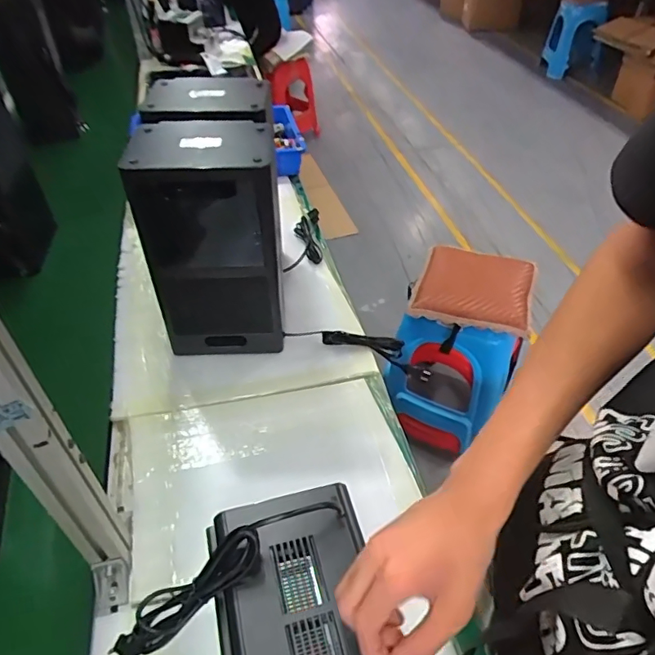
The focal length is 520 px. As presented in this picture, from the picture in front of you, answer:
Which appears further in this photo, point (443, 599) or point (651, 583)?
point (443, 599)

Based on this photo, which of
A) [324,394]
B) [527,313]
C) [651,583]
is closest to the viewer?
[651,583]

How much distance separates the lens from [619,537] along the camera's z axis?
318 mm

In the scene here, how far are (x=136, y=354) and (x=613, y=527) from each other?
0.760 meters

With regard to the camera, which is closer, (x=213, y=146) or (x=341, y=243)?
(x=213, y=146)

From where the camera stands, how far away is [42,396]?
46.3 cm

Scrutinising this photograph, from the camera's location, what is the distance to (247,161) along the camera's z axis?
67.1cm

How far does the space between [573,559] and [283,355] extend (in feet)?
2.055

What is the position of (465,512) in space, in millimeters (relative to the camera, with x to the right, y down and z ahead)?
(96, 130, 364)

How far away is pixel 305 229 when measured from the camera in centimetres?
116.9

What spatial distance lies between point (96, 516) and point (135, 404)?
25.0cm

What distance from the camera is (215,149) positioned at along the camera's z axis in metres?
0.695

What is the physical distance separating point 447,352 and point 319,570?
946mm

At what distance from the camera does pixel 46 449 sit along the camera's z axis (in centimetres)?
47.6

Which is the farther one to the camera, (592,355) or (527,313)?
(527,313)

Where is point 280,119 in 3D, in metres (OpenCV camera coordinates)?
(-0.137, -0.607, 1.520)

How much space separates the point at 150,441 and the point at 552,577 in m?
0.628

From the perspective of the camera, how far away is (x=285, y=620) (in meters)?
0.428

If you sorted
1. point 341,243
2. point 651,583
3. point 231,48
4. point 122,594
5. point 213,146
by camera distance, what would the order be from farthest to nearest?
point 341,243
point 231,48
point 213,146
point 122,594
point 651,583

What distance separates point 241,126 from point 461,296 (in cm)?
75.7

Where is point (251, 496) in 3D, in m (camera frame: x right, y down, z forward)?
(-0.105, 0.234, 0.720)

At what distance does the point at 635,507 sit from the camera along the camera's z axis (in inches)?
12.28

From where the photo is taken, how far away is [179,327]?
0.853 m
